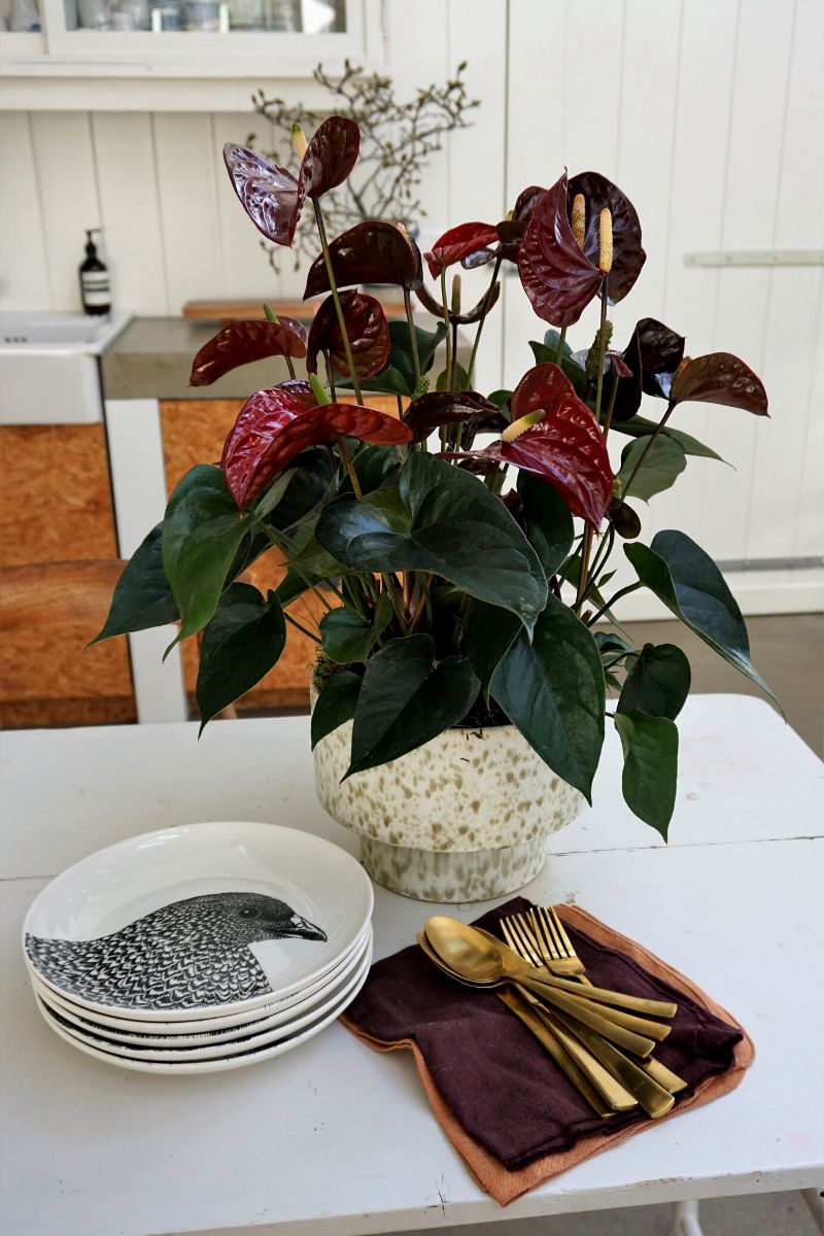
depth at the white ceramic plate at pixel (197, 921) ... 1.178 m.
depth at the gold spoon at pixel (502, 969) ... 1.157 m.
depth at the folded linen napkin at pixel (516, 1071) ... 1.080 m.
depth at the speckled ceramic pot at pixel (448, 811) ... 1.182 m.
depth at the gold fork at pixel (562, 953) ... 1.175 m.
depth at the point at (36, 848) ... 1.333 m.
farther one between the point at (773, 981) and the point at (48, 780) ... The point at (48, 780).
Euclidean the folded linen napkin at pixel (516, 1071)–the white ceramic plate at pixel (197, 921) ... 0.239 m.
